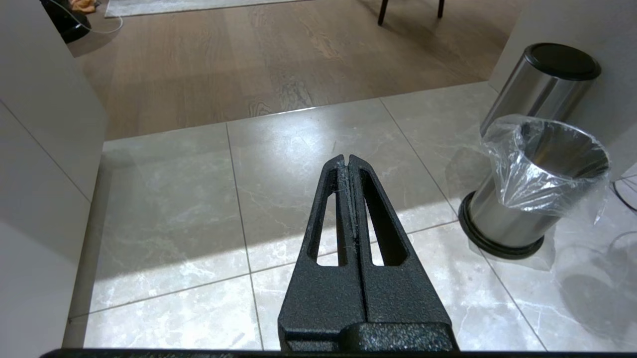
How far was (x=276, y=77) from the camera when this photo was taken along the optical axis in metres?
1.44

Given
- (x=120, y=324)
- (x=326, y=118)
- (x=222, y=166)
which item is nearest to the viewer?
(x=120, y=324)

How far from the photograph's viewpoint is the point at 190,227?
91.4 cm

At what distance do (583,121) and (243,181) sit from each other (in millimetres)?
1111

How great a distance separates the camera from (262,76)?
1.45 meters

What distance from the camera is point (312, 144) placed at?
1.16 meters

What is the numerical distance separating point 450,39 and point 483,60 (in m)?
0.24

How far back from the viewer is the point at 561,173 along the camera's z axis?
2.641ft

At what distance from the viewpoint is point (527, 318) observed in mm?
774

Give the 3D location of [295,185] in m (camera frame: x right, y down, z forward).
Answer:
(-0.073, -0.004, 1.030)

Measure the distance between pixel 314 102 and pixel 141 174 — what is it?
695 millimetres

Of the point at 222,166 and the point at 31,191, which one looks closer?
the point at 31,191

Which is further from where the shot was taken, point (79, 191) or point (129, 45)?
point (129, 45)

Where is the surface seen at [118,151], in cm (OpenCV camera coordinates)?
(-68.2, -11.9, 110.2)

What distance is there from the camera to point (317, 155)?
1.12 m

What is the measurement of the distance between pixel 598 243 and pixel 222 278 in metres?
1.04

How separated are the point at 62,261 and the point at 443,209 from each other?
3.167ft

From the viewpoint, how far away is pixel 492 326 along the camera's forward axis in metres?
0.76

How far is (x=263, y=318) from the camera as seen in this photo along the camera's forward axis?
2.494 feet

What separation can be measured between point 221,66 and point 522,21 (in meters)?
1.24

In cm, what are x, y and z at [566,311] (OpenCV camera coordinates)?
(60.7, 30.5, 78.8)

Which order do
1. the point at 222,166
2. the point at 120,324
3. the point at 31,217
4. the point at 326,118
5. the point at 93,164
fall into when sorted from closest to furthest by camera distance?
the point at 31,217 → the point at 120,324 → the point at 93,164 → the point at 222,166 → the point at 326,118

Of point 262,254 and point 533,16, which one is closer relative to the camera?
point 262,254
